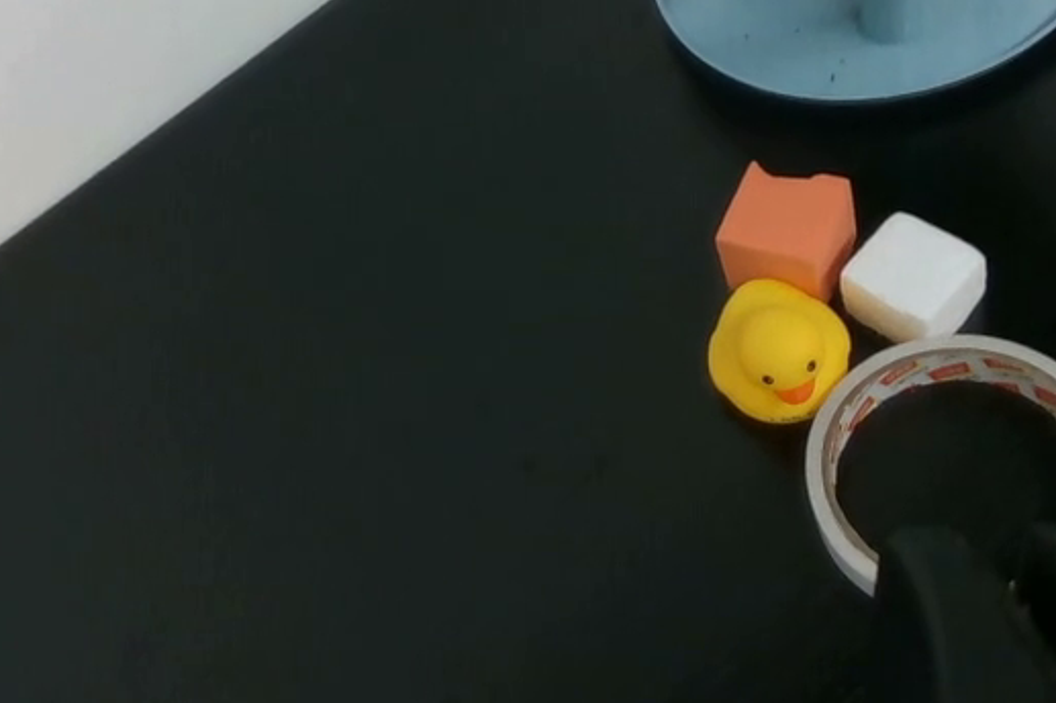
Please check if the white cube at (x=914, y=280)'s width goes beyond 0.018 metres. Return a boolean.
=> True
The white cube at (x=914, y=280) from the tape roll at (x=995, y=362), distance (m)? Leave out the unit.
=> 0.038
